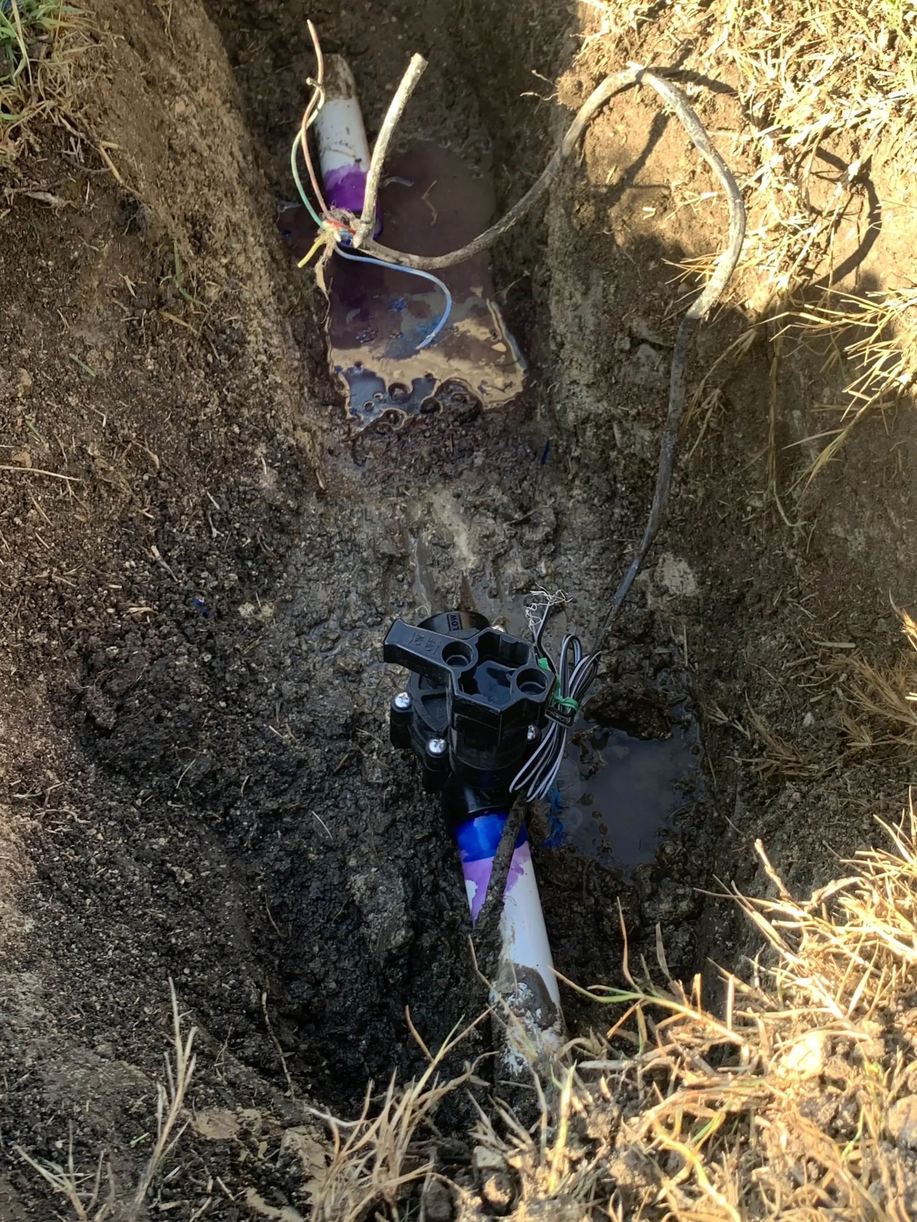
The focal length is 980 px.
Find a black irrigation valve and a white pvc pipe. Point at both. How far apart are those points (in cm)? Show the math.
Black irrigation valve: pixel (466, 706), depth ≈ 58.3 cm
White pvc pipe: pixel (516, 943), depth ≈ 61.9 cm
Offset across the image ≈ 15.6 cm
Depth offset = 61.9 - 58.3 = 3.6 cm
Straight-line distance = √(offset across the image² + depth offset²) = √(15.6² + 3.6²) = 16.0 cm
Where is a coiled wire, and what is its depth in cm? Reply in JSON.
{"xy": [569, 700], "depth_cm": 64.8}
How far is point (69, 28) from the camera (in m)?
0.64
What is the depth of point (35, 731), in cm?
60.6
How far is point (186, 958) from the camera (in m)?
0.58
